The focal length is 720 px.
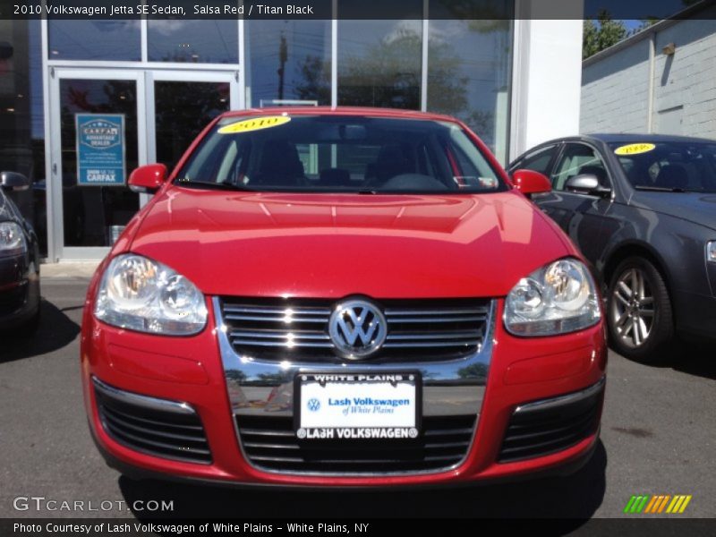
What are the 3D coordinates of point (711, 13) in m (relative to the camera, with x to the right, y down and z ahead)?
(6.23, -4.49, 12.64)

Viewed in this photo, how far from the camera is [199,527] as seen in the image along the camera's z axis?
2426mm

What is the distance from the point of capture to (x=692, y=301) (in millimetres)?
4016

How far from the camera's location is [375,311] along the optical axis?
2.06 meters

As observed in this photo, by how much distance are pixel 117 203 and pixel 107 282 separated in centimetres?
715

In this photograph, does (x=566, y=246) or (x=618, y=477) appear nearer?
(x=566, y=246)

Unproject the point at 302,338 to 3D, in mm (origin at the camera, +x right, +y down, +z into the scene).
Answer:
(-157, 200, 2043)

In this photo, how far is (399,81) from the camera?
31.3 feet

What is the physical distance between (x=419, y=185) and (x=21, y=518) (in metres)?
2.04

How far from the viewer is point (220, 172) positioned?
3350 millimetres

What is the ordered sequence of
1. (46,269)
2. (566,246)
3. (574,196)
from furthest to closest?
(46,269)
(574,196)
(566,246)

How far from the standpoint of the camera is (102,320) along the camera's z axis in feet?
7.22

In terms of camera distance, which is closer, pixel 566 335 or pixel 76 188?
pixel 566 335

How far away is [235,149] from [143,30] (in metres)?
6.31

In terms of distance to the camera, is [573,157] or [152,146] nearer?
[573,157]

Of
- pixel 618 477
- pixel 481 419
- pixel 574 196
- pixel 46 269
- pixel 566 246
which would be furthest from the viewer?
pixel 46 269

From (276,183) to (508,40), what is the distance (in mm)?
7273

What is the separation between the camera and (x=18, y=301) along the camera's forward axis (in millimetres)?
4367

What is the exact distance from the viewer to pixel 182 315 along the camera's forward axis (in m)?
2.09

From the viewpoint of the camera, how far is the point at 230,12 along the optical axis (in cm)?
912

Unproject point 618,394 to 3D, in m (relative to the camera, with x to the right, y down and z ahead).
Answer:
(1.43, 0.69, 3.92)

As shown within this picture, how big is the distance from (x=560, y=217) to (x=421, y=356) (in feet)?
12.3

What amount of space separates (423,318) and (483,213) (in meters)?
0.80
